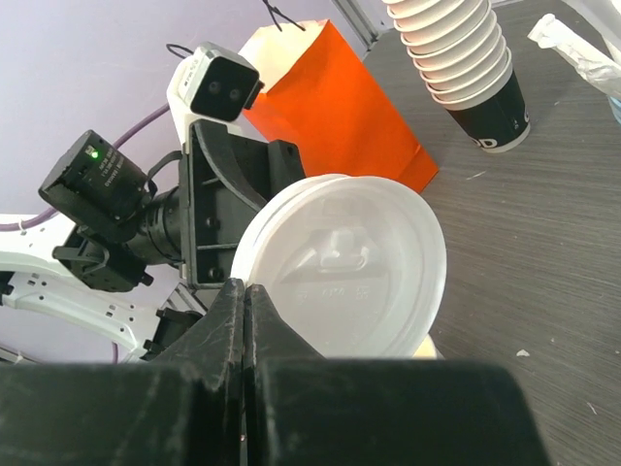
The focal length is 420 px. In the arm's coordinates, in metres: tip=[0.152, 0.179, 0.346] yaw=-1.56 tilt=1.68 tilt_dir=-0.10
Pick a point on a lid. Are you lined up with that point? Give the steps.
Lid: pixel (340, 248)
Spot straight below the gripper: below the picture
Error right in the picture ~ 0.027 m
Error up in the picture ~ 0.022 m
Picture right, in the arm's axes = (cos(yaw), sin(yaw)) = (cos(-1.56), sin(-1.56)) = (0.011, -1.000)
Picture up, in the arm's axes = (-sin(yaw), cos(yaw)) = (1.000, 0.011)
Move = error right * picture right + error up * picture up = 0.027 * (0.011, -1.000) + 0.022 * (1.000, 0.011) = (0.022, -0.027) m
Target = tip + move = (0.152, 0.179) + (0.022, -0.027) = (0.174, 0.152) m
Distance to move = sqrt(0.022**2 + (-0.027)**2) = 0.035 m
Lined up (within 0.02 m)? 0.035 >= 0.02, so no
